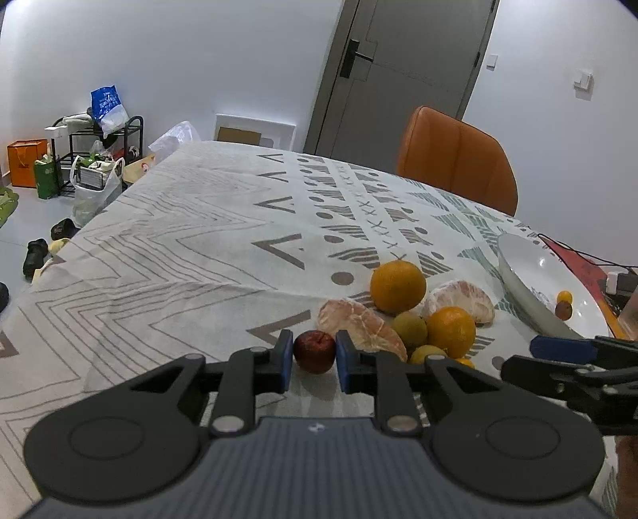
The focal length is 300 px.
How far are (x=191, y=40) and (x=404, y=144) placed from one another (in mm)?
1378

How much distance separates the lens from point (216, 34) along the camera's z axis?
45.69 inches

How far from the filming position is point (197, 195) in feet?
0.947

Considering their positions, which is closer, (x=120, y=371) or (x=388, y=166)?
(x=120, y=371)

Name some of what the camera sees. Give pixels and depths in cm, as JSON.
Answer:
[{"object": "small dark red fruit", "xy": [315, 351], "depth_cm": 13.2}, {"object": "orange chair", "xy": [459, 160], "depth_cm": 77.2}, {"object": "table", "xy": [191, 256], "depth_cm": 21.1}, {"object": "mandarin", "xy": [451, 331], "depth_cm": 17.8}, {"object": "grey door", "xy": [399, 72], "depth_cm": 136.4}, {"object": "peeled pomelo segment", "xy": [361, 329], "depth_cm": 18.0}]

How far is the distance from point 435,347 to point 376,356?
3.65 inches

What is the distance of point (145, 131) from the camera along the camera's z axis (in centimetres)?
143.4

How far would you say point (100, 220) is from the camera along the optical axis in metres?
0.218

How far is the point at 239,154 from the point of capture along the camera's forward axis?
420 millimetres

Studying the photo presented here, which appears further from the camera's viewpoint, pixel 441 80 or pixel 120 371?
pixel 441 80

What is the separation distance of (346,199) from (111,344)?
0.304 meters

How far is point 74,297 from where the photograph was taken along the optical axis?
0.148 m

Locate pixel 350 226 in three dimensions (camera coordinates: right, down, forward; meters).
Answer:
(0.036, -0.041, 0.305)

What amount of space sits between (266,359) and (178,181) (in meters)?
0.282

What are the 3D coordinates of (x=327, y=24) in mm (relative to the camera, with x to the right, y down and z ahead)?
(62, -1286, 1187)

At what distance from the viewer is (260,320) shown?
0.184 m

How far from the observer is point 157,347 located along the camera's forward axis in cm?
14.7

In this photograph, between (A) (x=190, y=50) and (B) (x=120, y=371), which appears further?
(A) (x=190, y=50)
